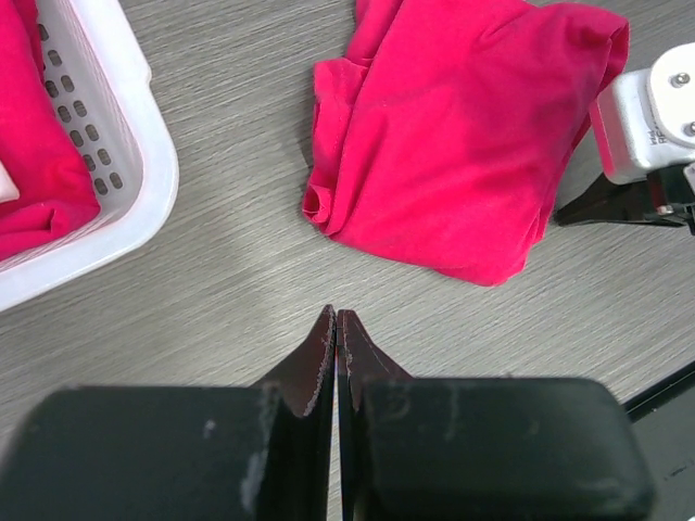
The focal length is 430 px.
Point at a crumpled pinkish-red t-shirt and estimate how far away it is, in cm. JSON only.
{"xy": [456, 142], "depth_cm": 26.4}
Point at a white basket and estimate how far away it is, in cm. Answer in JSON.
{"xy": [142, 163], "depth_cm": 17.3}
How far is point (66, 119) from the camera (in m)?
0.257
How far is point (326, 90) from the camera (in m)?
0.267
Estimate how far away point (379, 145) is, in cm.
25.6
